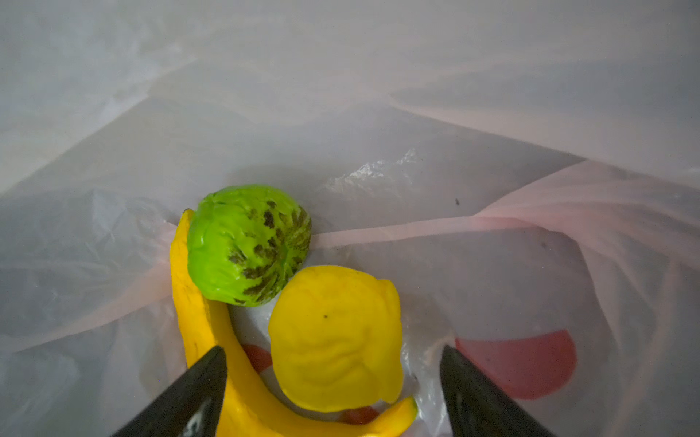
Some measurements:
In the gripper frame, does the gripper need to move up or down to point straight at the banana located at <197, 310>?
It's down in the gripper's frame.
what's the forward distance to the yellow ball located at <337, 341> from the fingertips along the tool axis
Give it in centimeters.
1.9 centimeters in the pointing direction.
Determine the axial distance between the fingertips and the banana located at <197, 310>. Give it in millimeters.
It's 52 millimeters.
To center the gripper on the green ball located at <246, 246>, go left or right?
I'd say left.
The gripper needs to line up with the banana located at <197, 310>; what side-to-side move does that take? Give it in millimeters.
Just about 85 millimeters left.
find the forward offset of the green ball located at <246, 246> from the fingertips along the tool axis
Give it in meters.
0.045 meters in the pointing direction.
